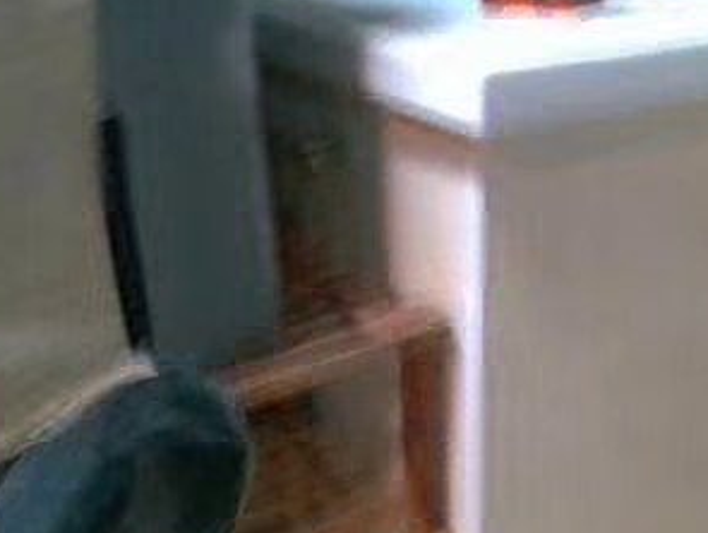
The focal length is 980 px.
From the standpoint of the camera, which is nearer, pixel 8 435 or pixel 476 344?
pixel 8 435

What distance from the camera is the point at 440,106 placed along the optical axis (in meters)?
0.575

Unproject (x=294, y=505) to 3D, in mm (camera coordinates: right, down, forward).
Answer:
(-45, 186, 760)

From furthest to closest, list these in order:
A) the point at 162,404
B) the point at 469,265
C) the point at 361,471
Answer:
the point at 361,471 > the point at 469,265 > the point at 162,404

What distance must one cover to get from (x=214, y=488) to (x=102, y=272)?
1.343 ft

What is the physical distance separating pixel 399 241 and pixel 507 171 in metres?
0.104

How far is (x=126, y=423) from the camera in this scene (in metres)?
0.083

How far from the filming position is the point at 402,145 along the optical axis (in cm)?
61.7

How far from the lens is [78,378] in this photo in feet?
1.630

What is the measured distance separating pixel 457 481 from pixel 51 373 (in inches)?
12.00

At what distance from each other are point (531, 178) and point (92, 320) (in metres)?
0.260

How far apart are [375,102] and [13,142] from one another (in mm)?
238

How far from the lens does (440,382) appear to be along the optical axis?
658 millimetres

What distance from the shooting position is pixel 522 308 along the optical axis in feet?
2.004

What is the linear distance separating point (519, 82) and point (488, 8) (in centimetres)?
19.1

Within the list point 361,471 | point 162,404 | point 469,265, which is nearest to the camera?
point 162,404

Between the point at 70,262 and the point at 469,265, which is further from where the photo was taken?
the point at 469,265

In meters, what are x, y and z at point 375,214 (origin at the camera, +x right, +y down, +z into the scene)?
(0.016, -0.034, 0.662)

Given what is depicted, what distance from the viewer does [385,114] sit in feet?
2.031

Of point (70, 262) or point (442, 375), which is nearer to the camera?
point (70, 262)

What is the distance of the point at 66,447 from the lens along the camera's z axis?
0.081m

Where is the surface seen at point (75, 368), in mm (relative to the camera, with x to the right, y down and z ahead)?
(-134, 51, 496)

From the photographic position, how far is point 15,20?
434mm
